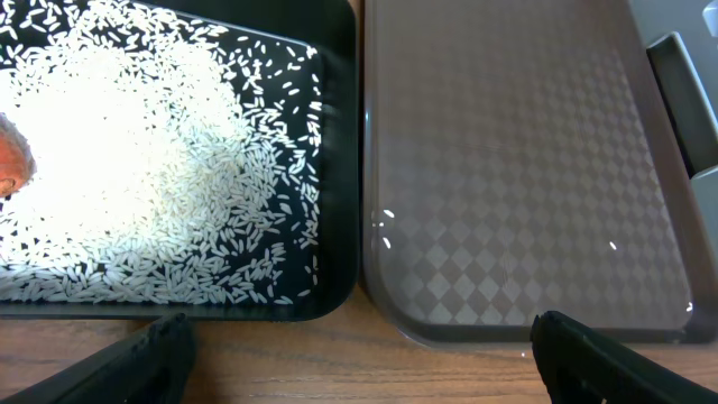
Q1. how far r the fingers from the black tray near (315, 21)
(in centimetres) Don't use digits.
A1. Twenty centimetres.

